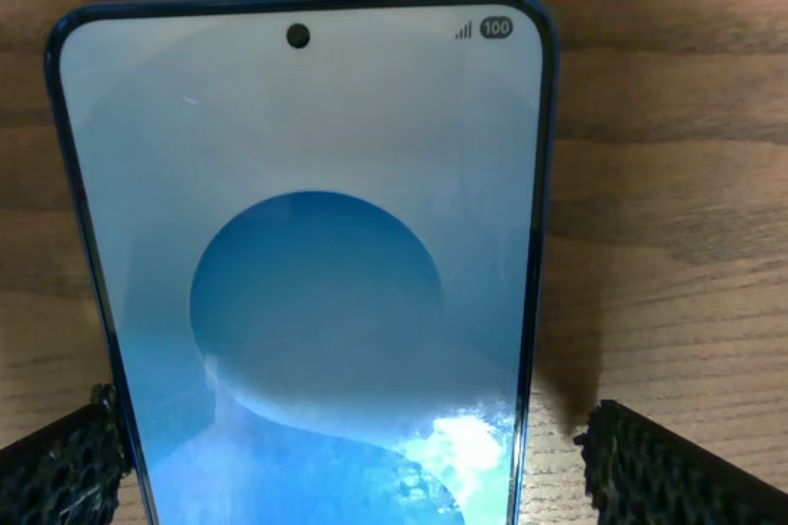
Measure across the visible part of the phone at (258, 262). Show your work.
True size: about 7.5 cm
Endpoints: (89, 262), (539, 262)
Size in pixels = 539 - 89 = 450 px
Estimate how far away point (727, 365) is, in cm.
9.6
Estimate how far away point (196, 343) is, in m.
0.083
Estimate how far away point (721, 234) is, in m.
0.087
